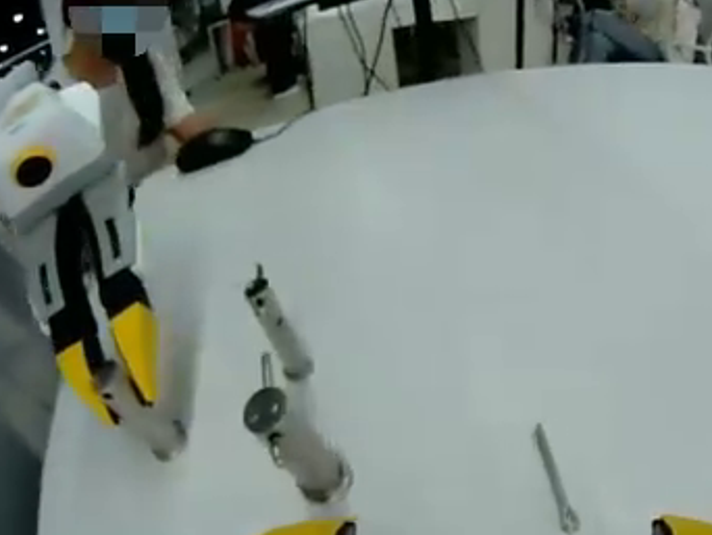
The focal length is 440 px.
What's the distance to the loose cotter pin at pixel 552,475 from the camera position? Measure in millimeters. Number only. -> 157
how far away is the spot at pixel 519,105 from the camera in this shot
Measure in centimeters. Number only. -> 47.0
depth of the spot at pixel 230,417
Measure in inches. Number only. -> 9.1
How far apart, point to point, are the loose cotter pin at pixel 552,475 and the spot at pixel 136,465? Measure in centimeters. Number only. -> 22.9
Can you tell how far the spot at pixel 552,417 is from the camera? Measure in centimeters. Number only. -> 17.9
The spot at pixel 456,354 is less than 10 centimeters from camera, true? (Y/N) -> N.
